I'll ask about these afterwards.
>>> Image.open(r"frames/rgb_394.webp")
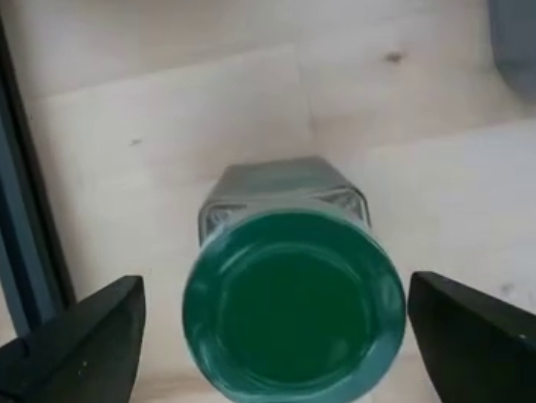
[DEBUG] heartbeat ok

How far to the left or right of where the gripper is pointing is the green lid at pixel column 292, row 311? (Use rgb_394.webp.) 0.2 cm to the right
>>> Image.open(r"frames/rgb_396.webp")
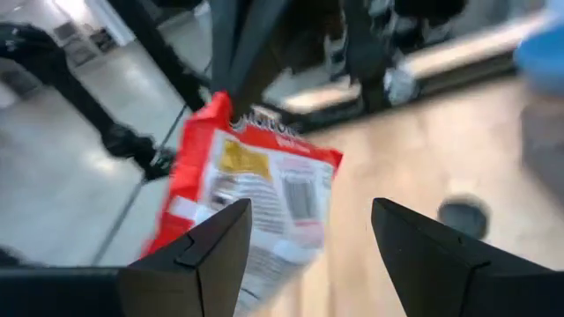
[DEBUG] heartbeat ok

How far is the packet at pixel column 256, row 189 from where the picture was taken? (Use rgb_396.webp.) approximately 12.6 cm
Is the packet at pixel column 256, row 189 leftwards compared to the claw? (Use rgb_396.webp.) yes
